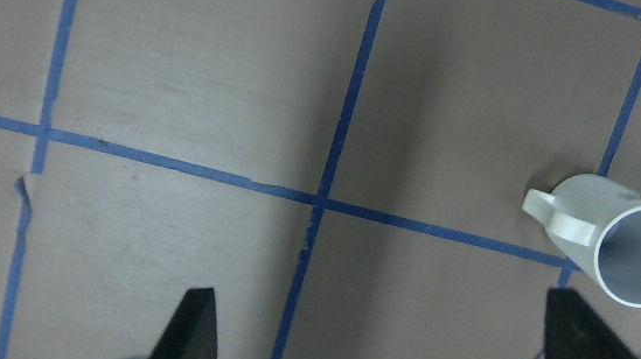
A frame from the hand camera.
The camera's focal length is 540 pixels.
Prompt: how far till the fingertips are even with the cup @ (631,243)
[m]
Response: 0.305 m

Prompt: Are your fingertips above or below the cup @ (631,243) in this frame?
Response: below

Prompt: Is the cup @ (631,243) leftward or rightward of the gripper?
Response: right

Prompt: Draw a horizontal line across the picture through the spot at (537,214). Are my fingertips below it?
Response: yes

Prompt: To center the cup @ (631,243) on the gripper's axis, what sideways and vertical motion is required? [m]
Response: right: 0.244 m; down: 0.095 m

